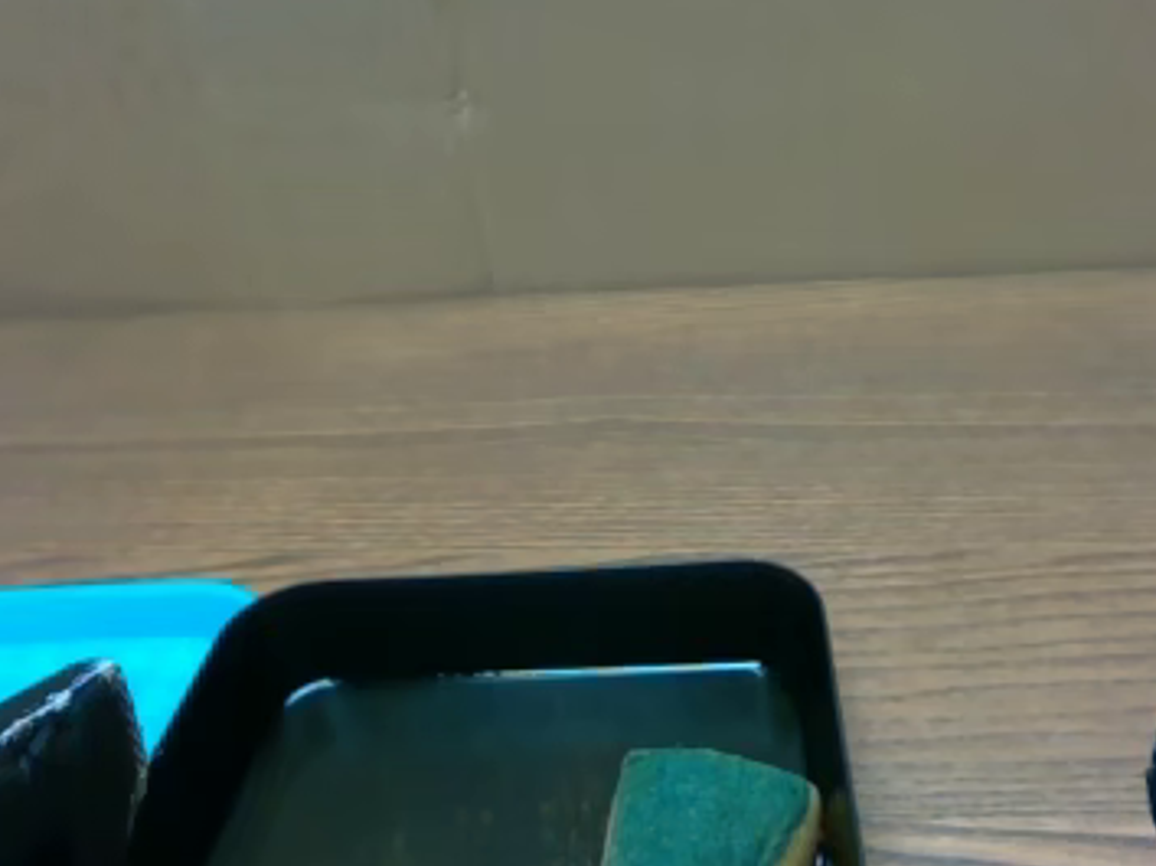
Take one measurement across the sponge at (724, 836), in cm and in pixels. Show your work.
True span ≈ 5.1 cm
Edge pixels: (609, 836), (814, 836)
Span in pixels = 814 − 609 = 205 px
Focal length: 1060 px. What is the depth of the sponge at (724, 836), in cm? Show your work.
Distance = focal length × true span ÷ span in pixels = 1060 × 5.1 ÷ 205 = 26.4 cm
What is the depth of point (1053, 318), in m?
0.556
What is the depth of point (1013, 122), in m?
0.575
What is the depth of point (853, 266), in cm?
62.5
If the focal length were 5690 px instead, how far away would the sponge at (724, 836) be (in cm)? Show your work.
Distance = focal length × true span ÷ span in pixels = 5690 × 5.1 ÷ 205 = 141.6 cm
